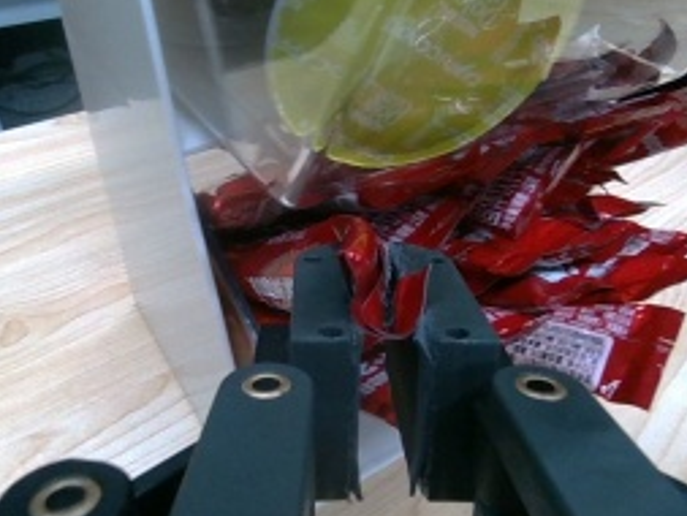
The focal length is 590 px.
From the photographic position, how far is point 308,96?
0.301ft

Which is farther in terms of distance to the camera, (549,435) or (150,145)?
(150,145)

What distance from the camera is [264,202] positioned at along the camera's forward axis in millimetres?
126

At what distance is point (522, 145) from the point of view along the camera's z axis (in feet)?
0.42

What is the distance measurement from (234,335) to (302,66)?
0.08 metres

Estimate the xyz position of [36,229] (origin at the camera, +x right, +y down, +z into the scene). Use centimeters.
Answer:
(-15.9, -1.5, 29.5)

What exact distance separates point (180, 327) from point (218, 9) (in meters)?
0.12

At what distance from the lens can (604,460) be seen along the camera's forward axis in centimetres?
6.0

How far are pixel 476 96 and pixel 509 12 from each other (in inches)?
0.67

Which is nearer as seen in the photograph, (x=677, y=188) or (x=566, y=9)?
(x=566, y=9)

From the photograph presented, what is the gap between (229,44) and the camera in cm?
10.1

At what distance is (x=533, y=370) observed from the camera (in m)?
0.07

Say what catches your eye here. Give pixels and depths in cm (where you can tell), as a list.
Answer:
- round yellow-green lid [427,44]: 9.2 cm
- red sachet [373,283]

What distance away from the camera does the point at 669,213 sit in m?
0.34

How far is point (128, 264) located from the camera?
0.23 meters

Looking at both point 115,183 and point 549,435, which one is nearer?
point 549,435

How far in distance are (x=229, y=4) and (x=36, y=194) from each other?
26.7cm

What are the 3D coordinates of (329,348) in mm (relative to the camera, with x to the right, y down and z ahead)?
(-2, 12, 78)
